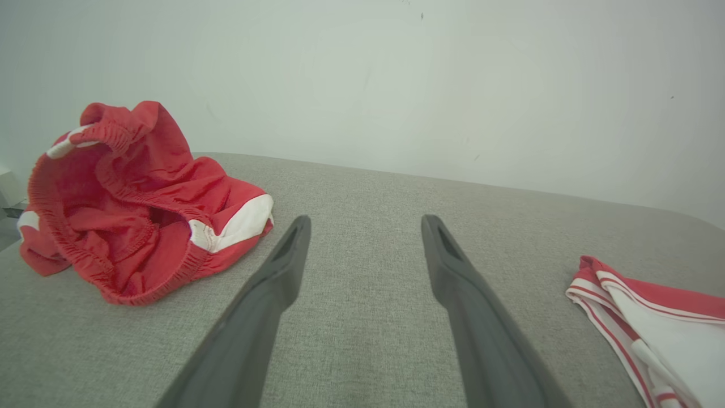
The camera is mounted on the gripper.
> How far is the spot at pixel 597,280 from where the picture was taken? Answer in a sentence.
It's 0.247 metres away.
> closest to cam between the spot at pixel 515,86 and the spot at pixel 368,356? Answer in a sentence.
The closer one is the spot at pixel 368,356.
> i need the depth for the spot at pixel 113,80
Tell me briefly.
Around 0.547 metres.
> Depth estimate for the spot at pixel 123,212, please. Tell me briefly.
0.229 metres.
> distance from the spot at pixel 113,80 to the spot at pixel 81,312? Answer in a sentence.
My estimate is 0.589 metres.
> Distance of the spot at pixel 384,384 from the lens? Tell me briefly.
Somewhere near 0.179 metres.
